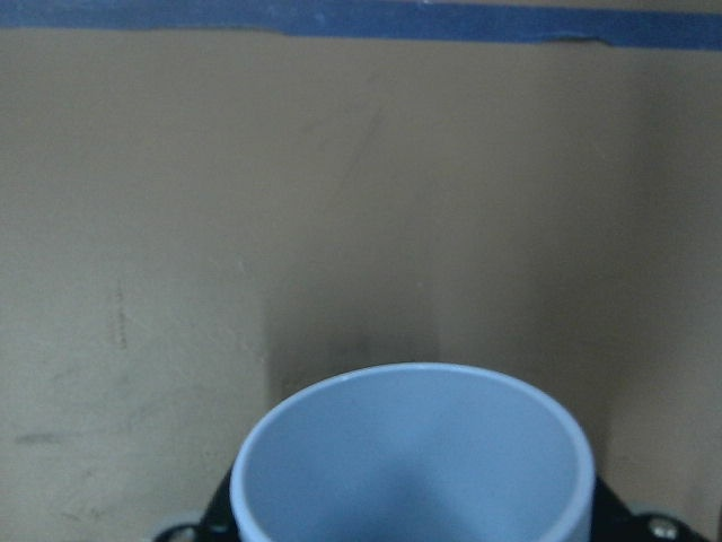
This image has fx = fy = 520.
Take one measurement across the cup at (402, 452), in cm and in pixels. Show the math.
Physical size ≈ 8.2 cm
Edges: (239, 452), (590, 452)
Apparent size = 590 - 239 = 351 px
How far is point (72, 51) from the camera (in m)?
0.14
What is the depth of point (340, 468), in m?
0.14
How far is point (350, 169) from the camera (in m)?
0.15
